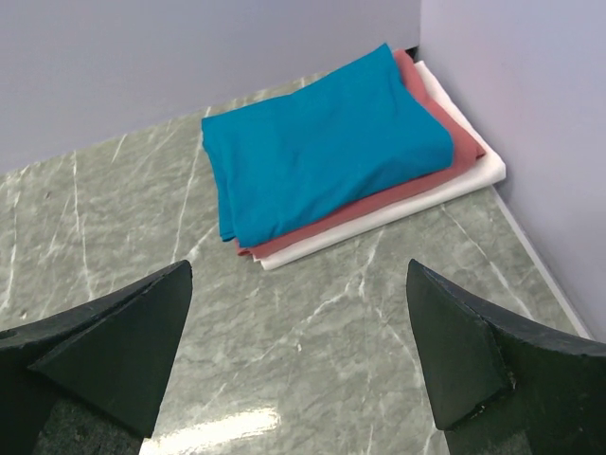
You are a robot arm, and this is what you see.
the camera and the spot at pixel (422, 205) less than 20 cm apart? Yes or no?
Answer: no
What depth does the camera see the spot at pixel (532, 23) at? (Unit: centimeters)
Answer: 33.6 cm
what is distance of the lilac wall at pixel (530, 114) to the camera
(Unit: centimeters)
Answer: 37.7 cm
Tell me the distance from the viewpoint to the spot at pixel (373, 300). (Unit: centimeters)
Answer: 39.7 cm
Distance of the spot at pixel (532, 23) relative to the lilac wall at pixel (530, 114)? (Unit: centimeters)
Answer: 8.5 cm
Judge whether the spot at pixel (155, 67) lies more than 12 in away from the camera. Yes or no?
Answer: yes
